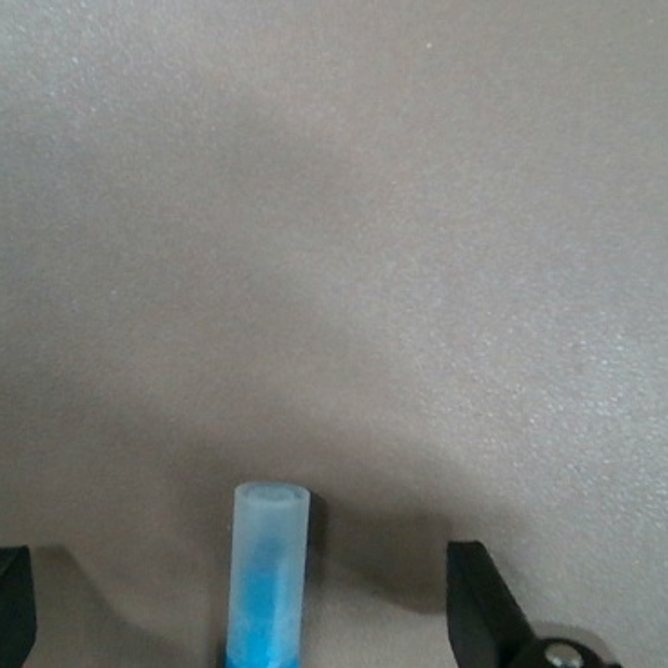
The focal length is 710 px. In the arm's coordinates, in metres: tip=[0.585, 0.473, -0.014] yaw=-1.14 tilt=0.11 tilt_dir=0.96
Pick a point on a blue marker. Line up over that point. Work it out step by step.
Blue marker: pixel (262, 634)
Spot straight below the gripper: (241, 556)
Offset right in the image: about 0.007 m
Offset up in the image: about -0.006 m
Image right, in the arm's axes = (cos(yaw), sin(yaw)) = (cos(-1.14), sin(-1.14)) = (0.418, -0.909)
Image up, in the arm's axes = (-sin(yaw), cos(yaw)) = (0.909, 0.418)
Move = offset right * image right + offset up * image up = 0.007 * (0.418, -0.909) + (-0.006) * (0.909, 0.418) = (-0.003, -0.009) m
Goal = tip + move = (0.585, 0.473) + (-0.003, -0.009) = (0.582, 0.464) m
Distance to move = sqrt((-0.003)^2 + (-0.009)^2) = 0.009 m
Lined up before the move (within 0.02 m)? 0.009 < 0.02, so yes
